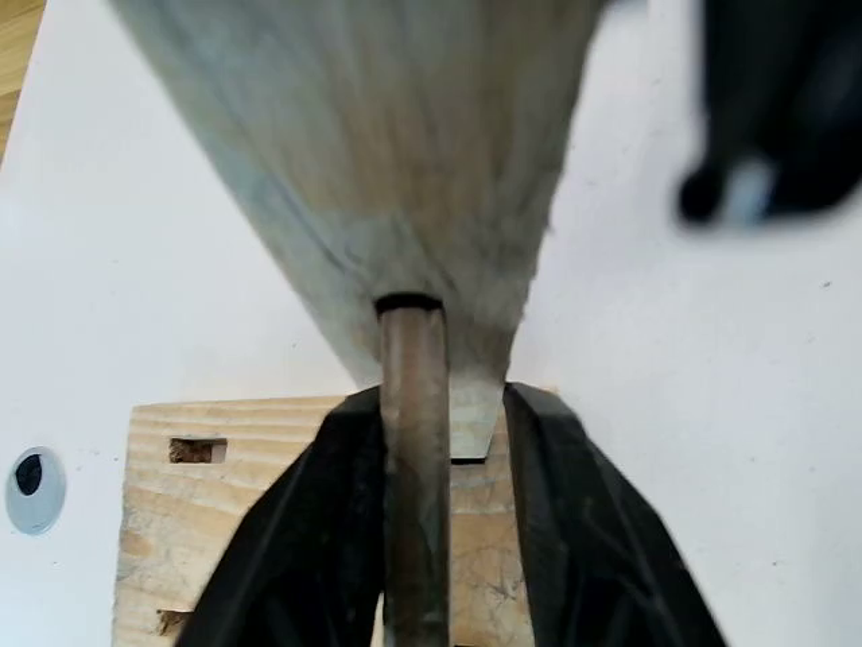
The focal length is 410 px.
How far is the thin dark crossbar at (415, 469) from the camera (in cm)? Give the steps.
Physical span ~ 1.1 cm
Endpoints: (385, 470), (449, 469)
Span in the image = sqrt((449 - 385)**2 + (470 - 469)**2) = 64 px
Distance = focal length * physical span / span in the image = 410 * 1.1 / 64 = 7.0 cm
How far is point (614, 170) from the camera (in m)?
0.202
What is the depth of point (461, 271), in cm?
6.9
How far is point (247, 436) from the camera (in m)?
0.168
